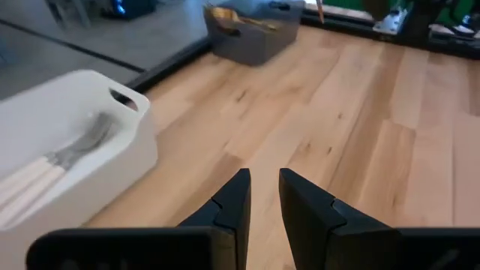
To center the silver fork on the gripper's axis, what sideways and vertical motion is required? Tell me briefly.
You'd go 25.2cm to the left and 8.7cm down.
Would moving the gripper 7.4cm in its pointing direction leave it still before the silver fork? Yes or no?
Yes
